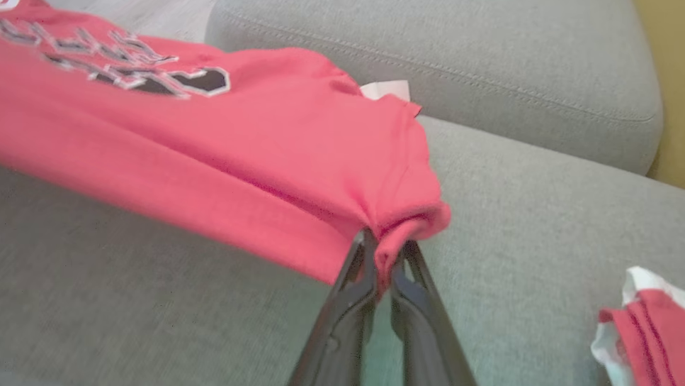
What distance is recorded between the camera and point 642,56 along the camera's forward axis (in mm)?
377

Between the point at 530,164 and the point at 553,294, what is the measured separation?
0.108 meters

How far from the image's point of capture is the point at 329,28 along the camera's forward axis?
0.381 m

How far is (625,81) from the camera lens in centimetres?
34.7

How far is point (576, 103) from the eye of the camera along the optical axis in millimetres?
335

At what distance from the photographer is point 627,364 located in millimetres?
117

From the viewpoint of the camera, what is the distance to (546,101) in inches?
13.37

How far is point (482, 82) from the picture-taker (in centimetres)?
35.0

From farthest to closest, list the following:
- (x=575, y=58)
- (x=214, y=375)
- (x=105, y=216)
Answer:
(x=575, y=58), (x=105, y=216), (x=214, y=375)

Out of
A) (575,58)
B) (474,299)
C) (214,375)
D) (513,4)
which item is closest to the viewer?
(214,375)

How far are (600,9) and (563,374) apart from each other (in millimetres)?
479

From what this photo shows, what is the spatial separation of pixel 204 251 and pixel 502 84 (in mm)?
319

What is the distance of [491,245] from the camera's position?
0.182 m

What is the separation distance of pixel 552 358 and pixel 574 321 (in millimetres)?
26

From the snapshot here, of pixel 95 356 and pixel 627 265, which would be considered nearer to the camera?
pixel 95 356

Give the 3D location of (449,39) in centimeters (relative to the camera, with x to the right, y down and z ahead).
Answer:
(11.2, -16.1, 36.3)

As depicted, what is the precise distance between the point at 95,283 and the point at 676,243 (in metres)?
0.325

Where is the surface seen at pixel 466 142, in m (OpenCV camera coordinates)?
(0.091, -0.037, 0.250)

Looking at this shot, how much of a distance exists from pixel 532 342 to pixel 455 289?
0.042m

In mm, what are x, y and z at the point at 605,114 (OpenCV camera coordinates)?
(270, -82, 333)

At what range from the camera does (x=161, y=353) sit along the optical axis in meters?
0.142

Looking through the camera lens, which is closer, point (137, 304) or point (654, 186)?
point (137, 304)

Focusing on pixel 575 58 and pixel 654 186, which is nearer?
pixel 654 186
